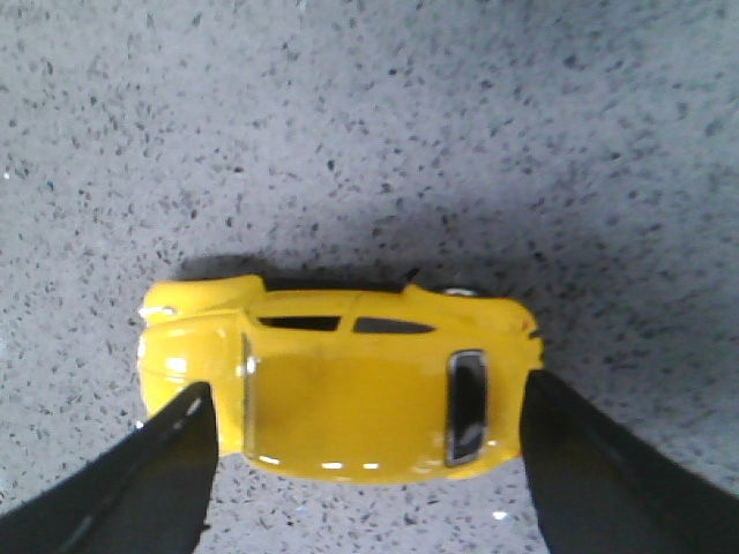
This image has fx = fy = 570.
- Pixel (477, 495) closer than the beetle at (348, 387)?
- no
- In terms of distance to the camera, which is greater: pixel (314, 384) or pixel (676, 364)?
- pixel (676, 364)
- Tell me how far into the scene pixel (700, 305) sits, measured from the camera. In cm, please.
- roughly 15 centimetres
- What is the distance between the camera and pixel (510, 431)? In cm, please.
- roughly 13 centimetres
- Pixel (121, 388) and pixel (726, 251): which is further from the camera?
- pixel (121, 388)
